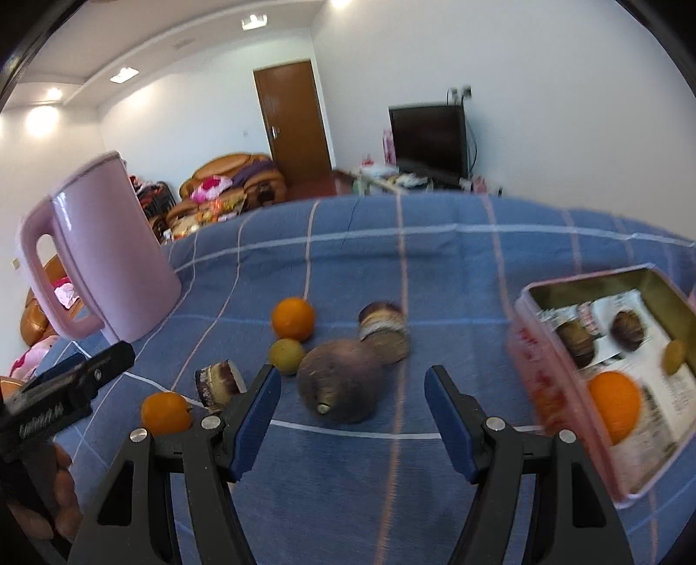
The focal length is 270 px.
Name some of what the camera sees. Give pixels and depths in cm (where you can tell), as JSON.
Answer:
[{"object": "large brown-purple root-like fruit", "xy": [342, 380], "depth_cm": 12.9}, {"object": "small yellow-green fruit", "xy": [672, 355]}, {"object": "pink rectangular metal tin", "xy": [558, 395], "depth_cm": 10.3}, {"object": "kettle", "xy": [104, 264]}]

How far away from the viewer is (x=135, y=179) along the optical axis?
270.7cm

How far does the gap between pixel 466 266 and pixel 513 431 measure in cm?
17.6

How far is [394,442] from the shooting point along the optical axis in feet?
0.439

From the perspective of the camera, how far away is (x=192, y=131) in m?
2.855

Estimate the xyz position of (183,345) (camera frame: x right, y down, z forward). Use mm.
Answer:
(-164, 45, 222)

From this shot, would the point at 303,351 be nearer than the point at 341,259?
Yes

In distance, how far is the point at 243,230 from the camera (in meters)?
0.288

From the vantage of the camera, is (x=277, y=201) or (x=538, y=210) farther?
(x=277, y=201)

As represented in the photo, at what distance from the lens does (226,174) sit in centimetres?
304.4

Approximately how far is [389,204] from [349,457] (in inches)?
8.70

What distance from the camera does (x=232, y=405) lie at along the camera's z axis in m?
0.082

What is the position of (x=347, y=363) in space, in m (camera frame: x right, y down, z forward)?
(-0.002, 0.033, 0.134)

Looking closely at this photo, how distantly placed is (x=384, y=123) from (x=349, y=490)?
2.609 m

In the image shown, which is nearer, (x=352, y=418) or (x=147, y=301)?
(x=352, y=418)

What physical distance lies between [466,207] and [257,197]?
308.1cm

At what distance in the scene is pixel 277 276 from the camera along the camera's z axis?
0.869 ft

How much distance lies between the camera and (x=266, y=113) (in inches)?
123.77
